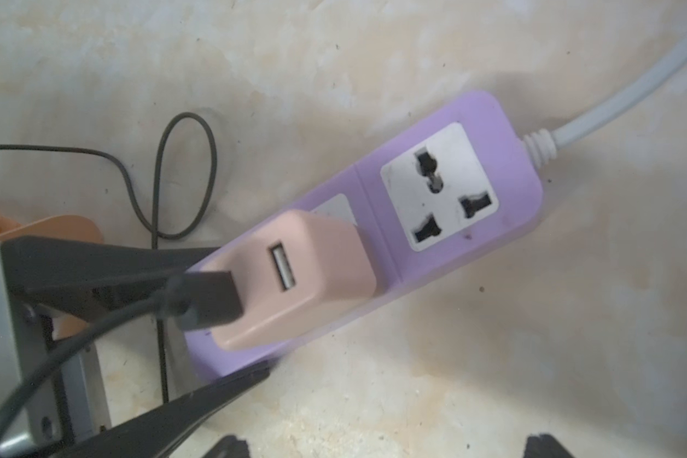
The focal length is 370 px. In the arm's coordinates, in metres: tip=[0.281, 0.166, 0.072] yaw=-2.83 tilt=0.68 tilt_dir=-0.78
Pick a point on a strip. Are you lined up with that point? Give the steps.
Strip: at (447, 190)
Going straight down, the gripper lands at: (439, 375)
Error right in the image ≈ 0.011 m
Error up in the image ≈ 0.065 m
Image right, in the arm's axes = (cos(yaw), sin(yaw)) = (cos(-2.83), sin(-2.83)) = (-0.952, -0.307)
Image up, in the arm's axes = (-sin(yaw), cos(yaw)) = (0.307, -0.952)
Move = error right × image right + error up × image up = 0.011 × (-0.952, -0.307) + 0.065 × (0.307, -0.952) = (0.009, -0.065) m
Target = tip + move = (0.281, 0.166) + (0.009, -0.065) = (0.290, 0.101) m
Length of the move = √(0.009² + (-0.065)²) = 0.066 m
Lined up (within 0.02 m)? 0.066 ≥ 0.02, so no
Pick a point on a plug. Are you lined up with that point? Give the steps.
Plug: at (304, 272)
Going straight down, the gripper lands at: (439, 375)
Error right in the image ≈ -0.020 m
Error up in the image ≈ 0.038 m
Image right, in the arm's axes = (cos(yaw), sin(yaw)) = (cos(-2.83), sin(-2.83)) = (-0.952, -0.307)
Image up, in the arm's axes = (-sin(yaw), cos(yaw)) = (0.307, -0.952)
Move = error right × image right + error up × image up = -0.020 × (-0.952, -0.307) + 0.038 × (0.307, -0.952) = (0.031, -0.030) m
Target = tip + move = (0.281, 0.166) + (0.031, -0.030) = (0.312, 0.136) m
Length of the move = √(0.031² + (-0.030)²) = 0.043 m
Lined up (within 0.02 m)? 0.043 ≥ 0.02, so no
